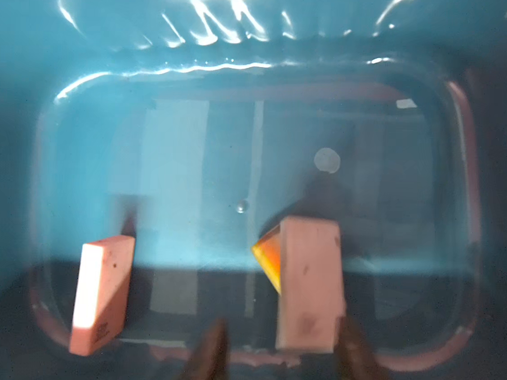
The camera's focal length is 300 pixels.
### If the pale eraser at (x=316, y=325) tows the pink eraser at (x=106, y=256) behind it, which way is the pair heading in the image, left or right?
Right

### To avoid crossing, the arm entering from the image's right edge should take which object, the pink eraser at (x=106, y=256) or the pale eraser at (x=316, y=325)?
The pale eraser

